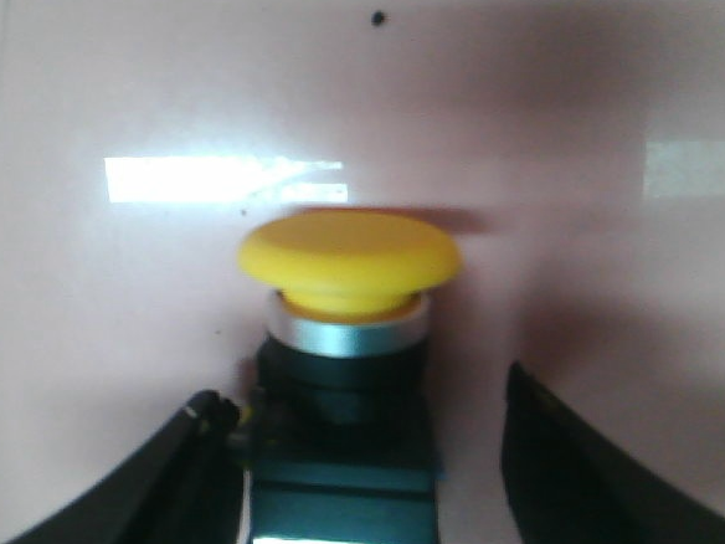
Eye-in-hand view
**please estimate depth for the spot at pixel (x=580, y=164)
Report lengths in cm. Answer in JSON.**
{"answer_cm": 13.1}

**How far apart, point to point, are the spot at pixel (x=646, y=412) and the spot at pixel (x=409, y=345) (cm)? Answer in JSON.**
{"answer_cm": 7.4}

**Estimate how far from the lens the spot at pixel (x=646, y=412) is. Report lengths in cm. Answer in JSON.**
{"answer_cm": 14.3}

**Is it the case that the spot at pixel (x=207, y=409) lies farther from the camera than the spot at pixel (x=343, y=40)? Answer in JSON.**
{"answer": false}

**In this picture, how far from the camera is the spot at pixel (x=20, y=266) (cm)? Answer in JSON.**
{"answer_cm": 13.9}

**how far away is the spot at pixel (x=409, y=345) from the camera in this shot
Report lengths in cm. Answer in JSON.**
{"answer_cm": 10.2}

